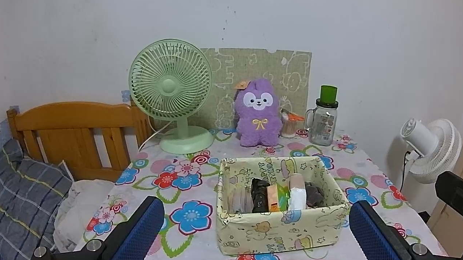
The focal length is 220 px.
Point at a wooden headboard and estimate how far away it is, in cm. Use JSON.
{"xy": [75, 135], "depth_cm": 72.3}
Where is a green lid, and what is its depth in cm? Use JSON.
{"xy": [328, 94], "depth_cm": 63.9}
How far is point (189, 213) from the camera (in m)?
0.408
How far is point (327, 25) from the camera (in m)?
0.677
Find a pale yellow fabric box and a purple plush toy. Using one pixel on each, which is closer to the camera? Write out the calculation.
Pale yellow fabric box: at (282, 235), depth ≈ 30.5 cm
Purple plush toy: at (258, 113), depth ≈ 66.5 cm
Comparison: 30.5 < 66.5
Closer: pale yellow fabric box
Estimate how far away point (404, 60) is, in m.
0.737
